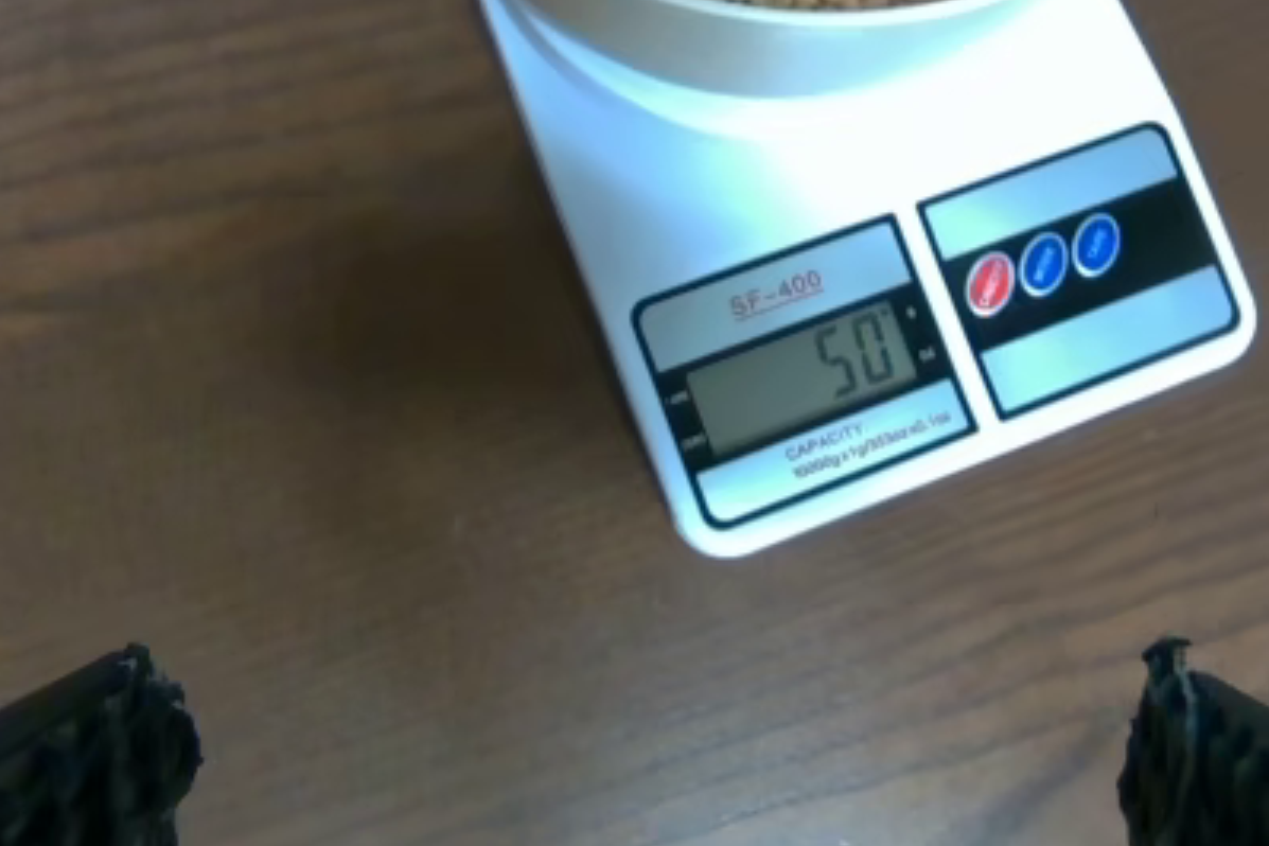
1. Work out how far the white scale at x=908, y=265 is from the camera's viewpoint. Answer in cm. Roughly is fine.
24 cm
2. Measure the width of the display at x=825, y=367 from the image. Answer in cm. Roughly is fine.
2 cm
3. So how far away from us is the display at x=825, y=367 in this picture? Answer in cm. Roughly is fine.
24 cm
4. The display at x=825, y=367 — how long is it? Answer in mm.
50 mm
